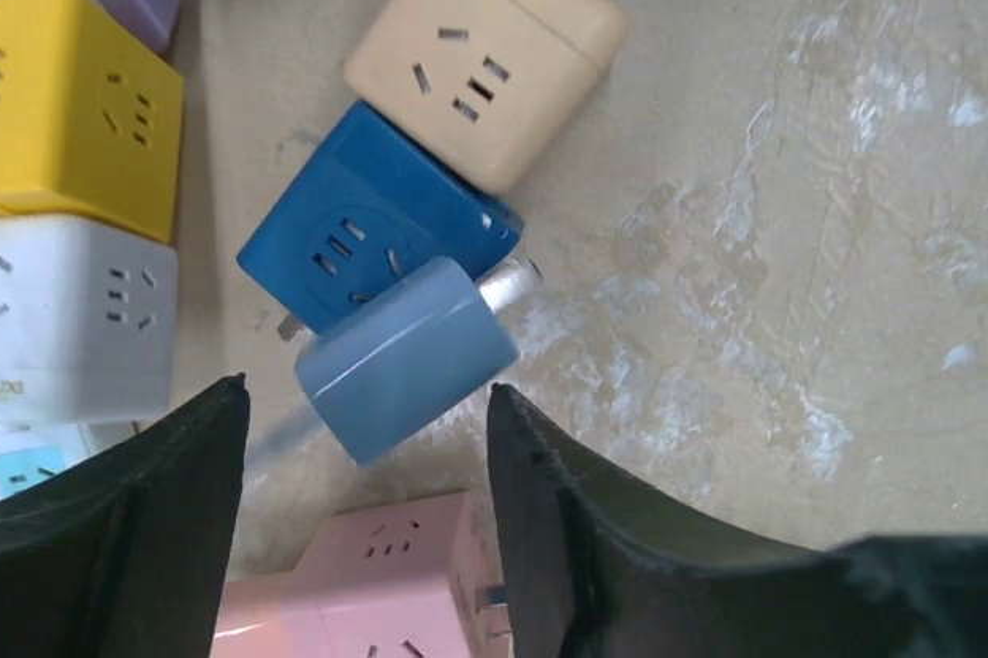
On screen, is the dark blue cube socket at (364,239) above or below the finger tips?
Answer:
above
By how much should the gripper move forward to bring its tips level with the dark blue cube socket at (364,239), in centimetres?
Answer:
about 5.2 cm
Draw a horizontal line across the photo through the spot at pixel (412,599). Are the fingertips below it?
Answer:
no
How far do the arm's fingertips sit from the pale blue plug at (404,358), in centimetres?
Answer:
about 1.2 cm
